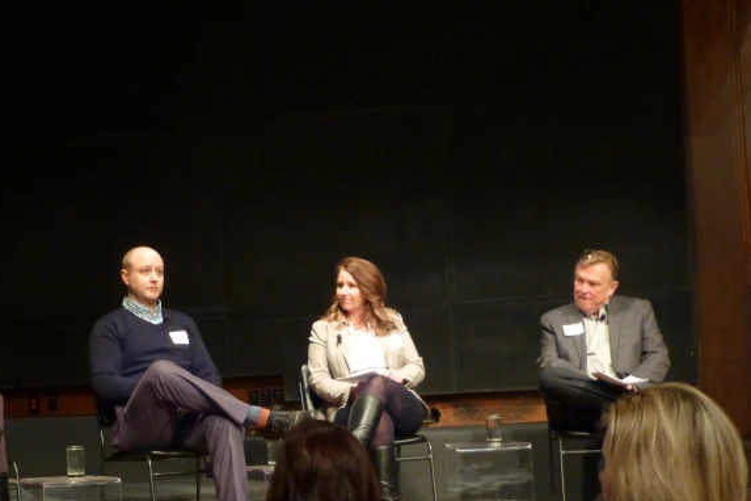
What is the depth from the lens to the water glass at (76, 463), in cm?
428.5
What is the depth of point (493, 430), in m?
5.074
